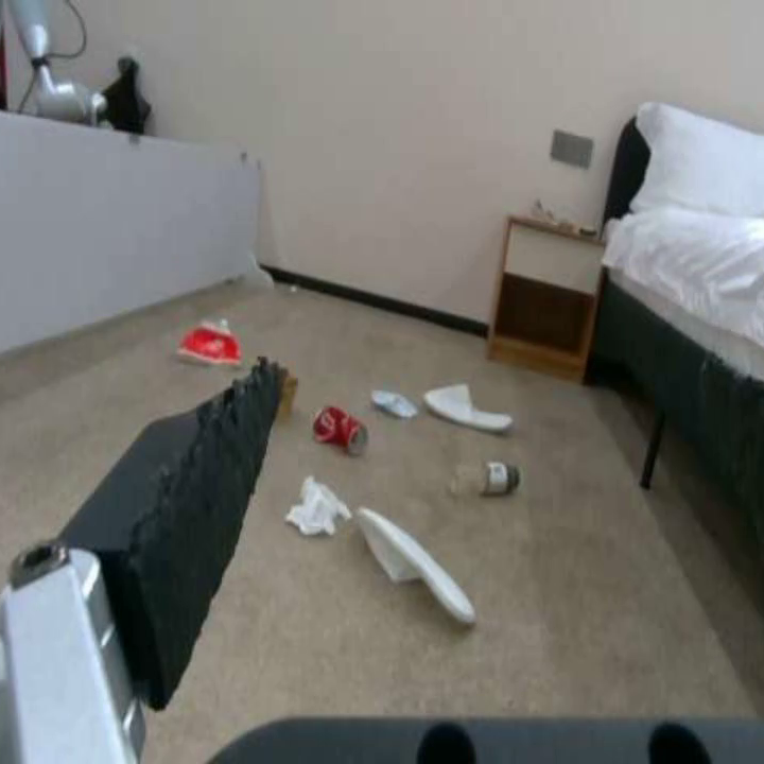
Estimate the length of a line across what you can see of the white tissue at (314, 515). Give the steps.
Physical size ≈ 8.8 cm
Edges: (301, 532), (332, 493)
Size in the image = √((332 - 301)² + (532 - 493)²) = 50 px
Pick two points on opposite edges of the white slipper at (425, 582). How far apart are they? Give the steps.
Physical size ≈ 25.5 cm
Edges: (356, 513), (466, 623)
Size in the image = √((466 - 356)² + (623 - 513)²) = 156 px
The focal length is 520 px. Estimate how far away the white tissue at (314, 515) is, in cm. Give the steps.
Depth = focal length · physical size / size in the image = 520 · 8.8 / 50 = 91.5 cm
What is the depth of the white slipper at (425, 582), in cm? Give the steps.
Depth = focal length · physical size / size in the image = 520 · 25.5 / 156 = 85.0 cm
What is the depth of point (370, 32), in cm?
222.2
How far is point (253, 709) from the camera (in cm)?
61.9
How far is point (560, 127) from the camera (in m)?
2.251
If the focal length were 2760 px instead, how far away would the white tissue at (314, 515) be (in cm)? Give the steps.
Depth = focal length · physical size / size in the image = 2760 · 8.8 / 50 = 485.8 cm
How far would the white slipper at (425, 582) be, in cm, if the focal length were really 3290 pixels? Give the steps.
Depth = focal length · physical size / size in the image = 3290 · 25.5 / 156 = 537.8 cm
